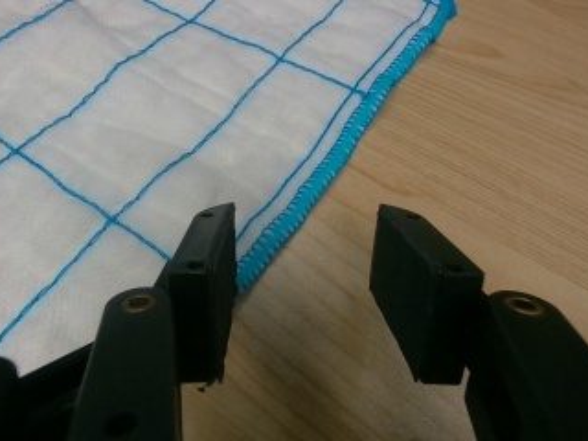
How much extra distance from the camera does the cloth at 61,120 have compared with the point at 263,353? ~3.3 cm
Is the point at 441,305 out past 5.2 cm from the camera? yes
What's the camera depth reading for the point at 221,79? ~15.8 cm
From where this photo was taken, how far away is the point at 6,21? ~16.5 cm
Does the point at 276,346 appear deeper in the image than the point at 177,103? no
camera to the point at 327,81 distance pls ~16.3 cm
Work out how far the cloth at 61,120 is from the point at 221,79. ~6.2 cm
